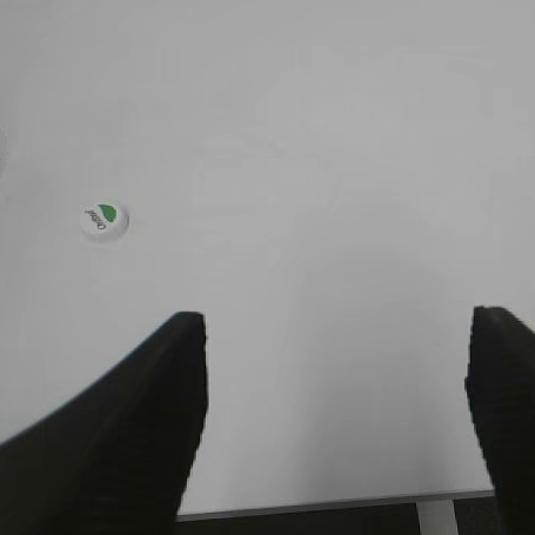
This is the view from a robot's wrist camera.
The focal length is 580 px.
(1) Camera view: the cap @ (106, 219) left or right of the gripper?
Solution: Left, as far as I can tell.
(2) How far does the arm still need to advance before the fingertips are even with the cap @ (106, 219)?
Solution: It's 28.0 centimeters.
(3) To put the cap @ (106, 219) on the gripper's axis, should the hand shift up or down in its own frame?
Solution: Move down.
